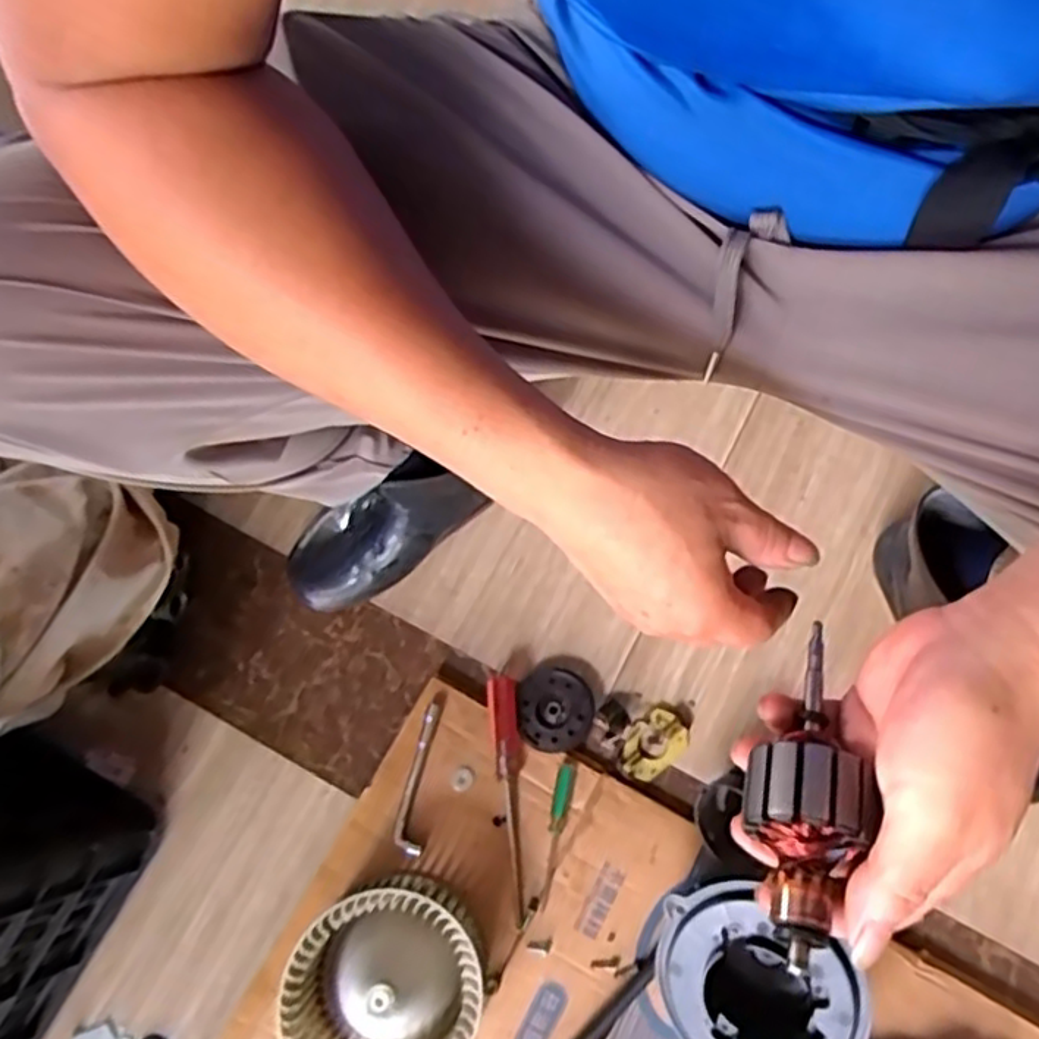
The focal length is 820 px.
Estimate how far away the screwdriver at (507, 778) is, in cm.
68.7
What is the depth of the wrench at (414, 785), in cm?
69.4
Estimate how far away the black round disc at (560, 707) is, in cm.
72.8
